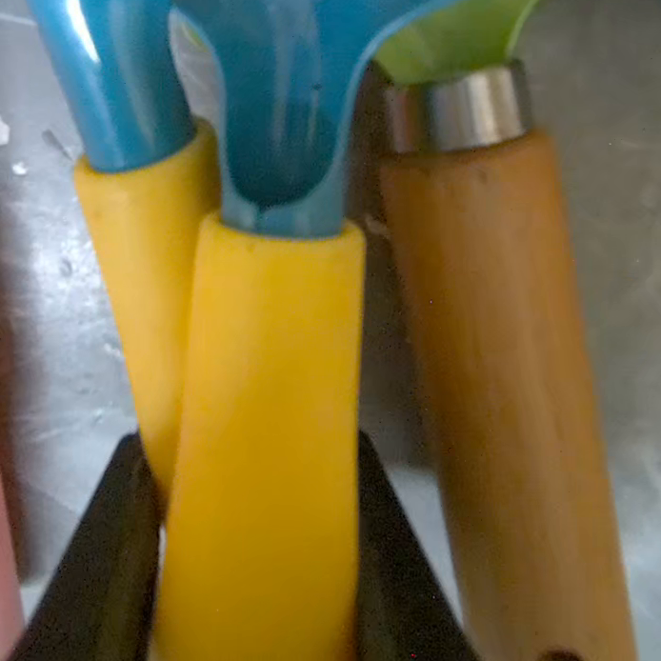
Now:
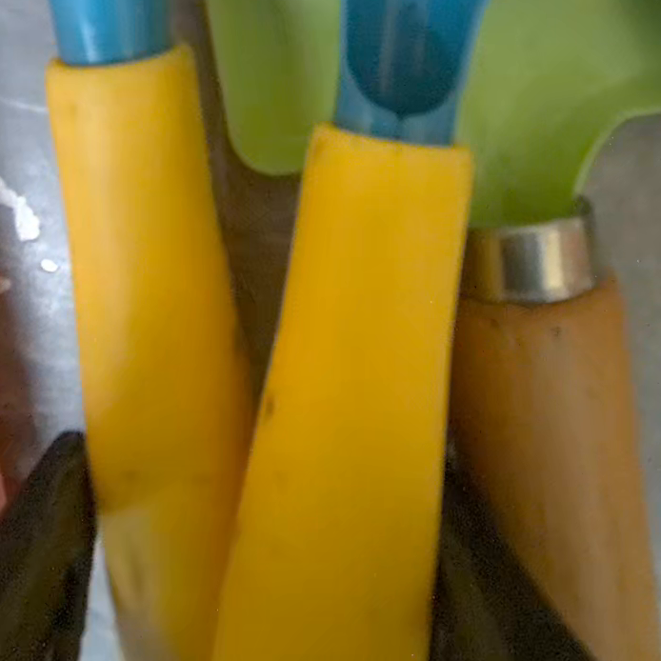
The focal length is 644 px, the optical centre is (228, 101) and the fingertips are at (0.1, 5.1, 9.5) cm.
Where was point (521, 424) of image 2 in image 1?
[454, 269]
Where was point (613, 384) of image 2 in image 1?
[549, 237]
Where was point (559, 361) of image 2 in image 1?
[488, 205]
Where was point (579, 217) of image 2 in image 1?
[509, 70]
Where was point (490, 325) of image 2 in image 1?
[422, 174]
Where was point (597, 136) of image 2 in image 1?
[528, 0]
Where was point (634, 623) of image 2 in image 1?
[585, 507]
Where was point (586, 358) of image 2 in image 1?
[516, 203]
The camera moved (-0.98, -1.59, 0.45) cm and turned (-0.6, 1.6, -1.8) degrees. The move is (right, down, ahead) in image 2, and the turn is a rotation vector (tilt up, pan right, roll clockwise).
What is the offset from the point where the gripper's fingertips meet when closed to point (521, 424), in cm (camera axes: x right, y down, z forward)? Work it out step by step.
Match in image 1: (454, 269)
Lens distortion: small
With the camera's turn undone = (454, 269) rotated by (0.6, -1.6, 1.8) degrees = (428, 267)
Disparity in y = 267 - 424 = -157 px
Pixels from centre = 267 - 101 = 166 px
Depth = (focal length * move down - pixels from centre * move ahead) / disparity = (644 * (-1.59) - 166 * 0.45) / (-157) = (-1023.96 - 74.7) / (-157) = -1098.66 / (-157) = 7.0 cm
Right of the camera ≈ 3.1 cm
Down from the camera ≈ 3.2 cm
From the fingertips = (right, down, depth) - fingertips = (3.1, 3.2, 7.0) - (0.1, 5.1, 9.5) = (3.0, -1.9, -2.5) cm
Would closing now pinch that exact spot? no
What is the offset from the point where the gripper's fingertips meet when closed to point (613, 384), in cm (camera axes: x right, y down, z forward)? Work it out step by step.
Match in image 1: (549, 237)
Lens distortion: small
With the camera's turn undone = (549, 237) rotated by (0.6, -1.6, 1.8) degrees = (522, 238)
Disparity in y = 238 - 384 = -146 px
Pixels from centre = 238 - 101 = 137 px
Depth = (focal length * move down - pixels from centre * move ahead) / disparity = (644 * (-1.59) - 137 * 0.45) / (-146) = (-1023.96 - 61.65) / (-146) = -1085.61 / (-146) = 7.4 cm
Right of the camera ≈ 4.4 cm
Down from the camera ≈ 3.0 cm
From the fingertips = (right, down, depth) - fingertips = (4.4, 3.0, 7.4) - (0.1, 5.1, 9.5) = (4.3, -2.1, -2.1) cm
Would closing now pinch that exact spot? no
